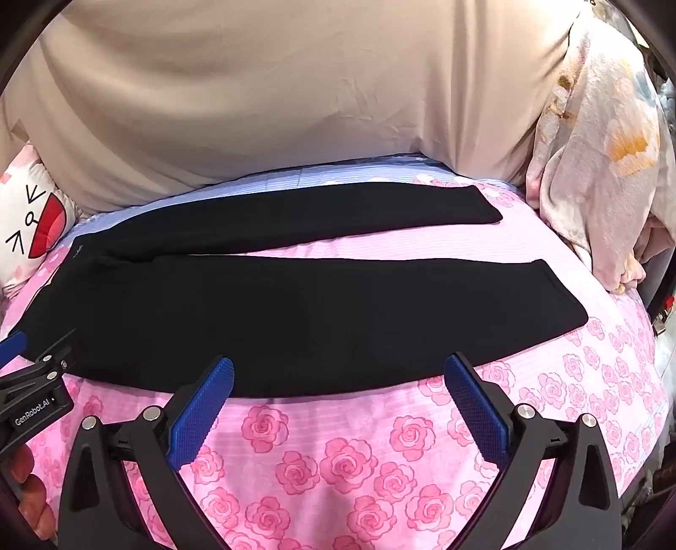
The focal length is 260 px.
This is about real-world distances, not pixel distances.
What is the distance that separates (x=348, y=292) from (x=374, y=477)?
6.76 inches

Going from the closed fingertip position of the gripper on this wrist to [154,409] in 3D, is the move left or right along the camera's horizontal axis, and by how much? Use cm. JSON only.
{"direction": "left", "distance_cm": 6.3}

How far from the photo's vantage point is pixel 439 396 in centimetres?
18.2

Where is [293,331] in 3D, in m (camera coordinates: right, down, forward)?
(-0.040, 0.043, 0.228)

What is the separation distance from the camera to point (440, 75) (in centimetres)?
34.9

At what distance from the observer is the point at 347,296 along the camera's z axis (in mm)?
258

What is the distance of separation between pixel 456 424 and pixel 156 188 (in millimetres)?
686

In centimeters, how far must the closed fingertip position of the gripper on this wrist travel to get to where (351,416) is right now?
7.7

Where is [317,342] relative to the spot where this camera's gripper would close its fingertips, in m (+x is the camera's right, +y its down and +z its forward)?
(-0.019, 0.014, 0.092)

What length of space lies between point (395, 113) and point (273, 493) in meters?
0.565

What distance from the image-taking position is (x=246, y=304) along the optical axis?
0.830ft

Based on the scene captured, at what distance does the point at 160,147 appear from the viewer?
37.5 cm

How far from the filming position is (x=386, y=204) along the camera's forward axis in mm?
394

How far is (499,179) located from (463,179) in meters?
0.116

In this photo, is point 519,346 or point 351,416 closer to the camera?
point 351,416

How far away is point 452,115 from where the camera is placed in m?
0.417

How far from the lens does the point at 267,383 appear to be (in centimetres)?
19.2

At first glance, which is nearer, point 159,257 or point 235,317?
point 235,317

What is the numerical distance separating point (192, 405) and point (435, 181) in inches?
22.19

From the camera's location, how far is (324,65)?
1.023 feet

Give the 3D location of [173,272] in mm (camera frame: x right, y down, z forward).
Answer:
(-213, -14, 290)

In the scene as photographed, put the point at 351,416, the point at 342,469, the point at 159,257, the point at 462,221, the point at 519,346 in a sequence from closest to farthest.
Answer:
the point at 342,469 < the point at 351,416 < the point at 519,346 < the point at 159,257 < the point at 462,221

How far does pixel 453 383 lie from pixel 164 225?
1.368ft

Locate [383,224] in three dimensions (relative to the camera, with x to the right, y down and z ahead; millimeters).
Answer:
(64, -82, 359)

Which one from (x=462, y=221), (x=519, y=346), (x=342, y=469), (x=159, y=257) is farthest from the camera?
(x=462, y=221)

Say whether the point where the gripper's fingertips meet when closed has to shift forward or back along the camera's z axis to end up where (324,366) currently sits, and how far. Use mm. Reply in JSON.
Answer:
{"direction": "forward", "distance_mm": 75}

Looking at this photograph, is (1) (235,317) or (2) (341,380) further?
(1) (235,317)
